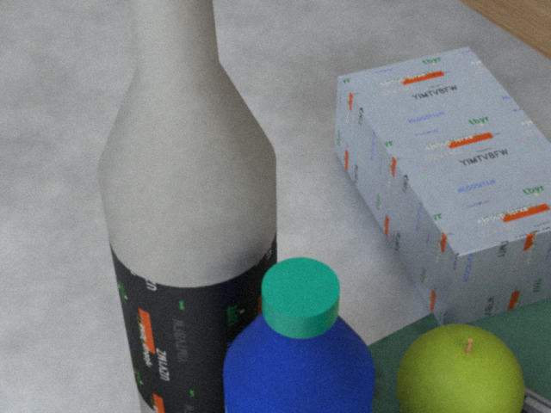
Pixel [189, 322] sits 43 cm from the camera.
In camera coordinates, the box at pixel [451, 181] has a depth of 57 cm.
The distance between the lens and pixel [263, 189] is 40 cm.
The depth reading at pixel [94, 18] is 81 cm.
